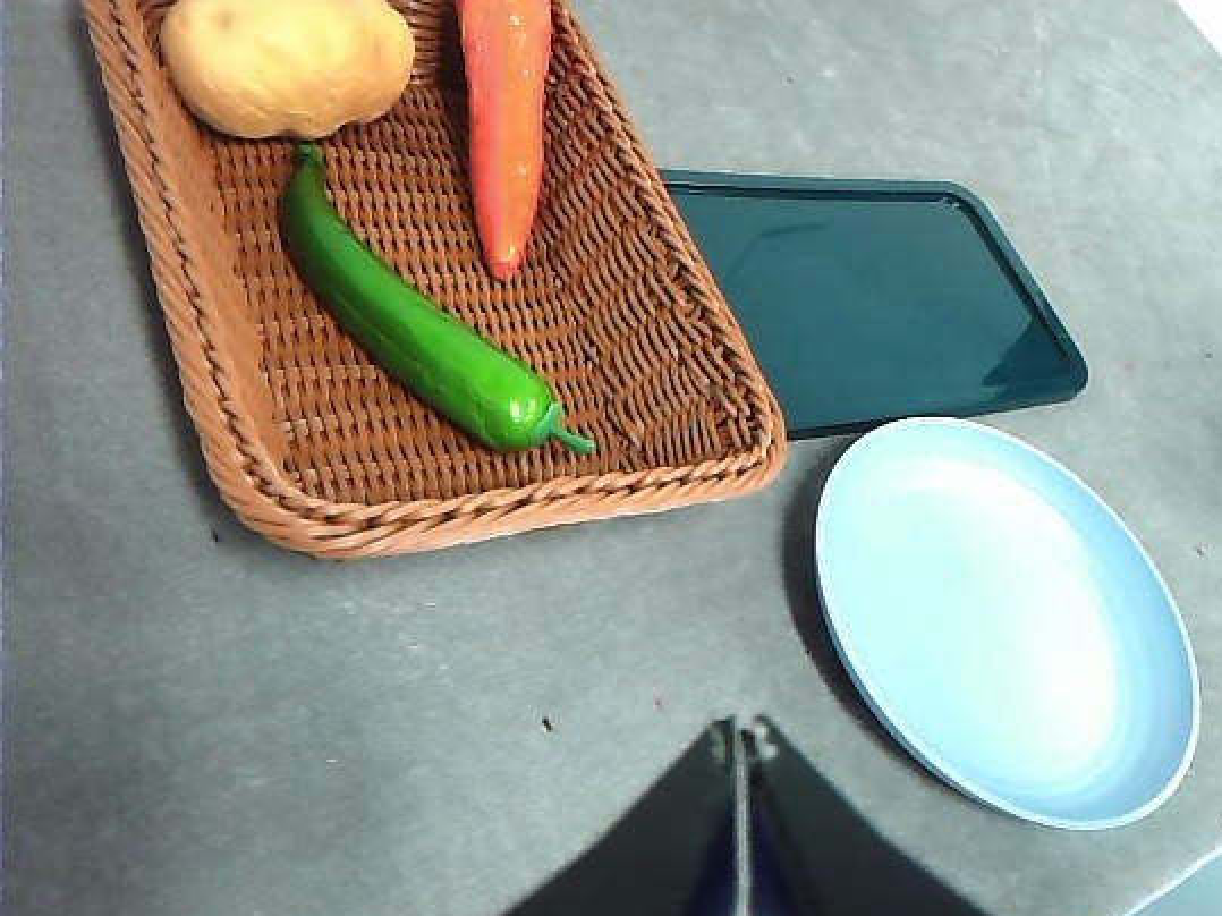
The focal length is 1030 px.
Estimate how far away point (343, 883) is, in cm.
30.3
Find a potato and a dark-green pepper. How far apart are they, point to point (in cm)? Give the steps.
Potato: pixel (286, 57), depth ≈ 38.4 cm
Dark-green pepper: pixel (411, 336), depth ≈ 36.4 cm
Difference in the image plane ≈ 12.0 cm
Depth difference = 38.4 − 36.4 = 2.0 cm
Total distance = √(difference in the image plane² + depth difference²) = √(12.0² + 2.0²) = 12.2 cm
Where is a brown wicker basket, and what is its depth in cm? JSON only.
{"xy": [248, 452], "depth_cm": 28.7}
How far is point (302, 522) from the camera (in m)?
0.284
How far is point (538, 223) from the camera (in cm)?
45.7
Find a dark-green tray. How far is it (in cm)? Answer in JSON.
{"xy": [873, 293], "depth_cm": 55.3}
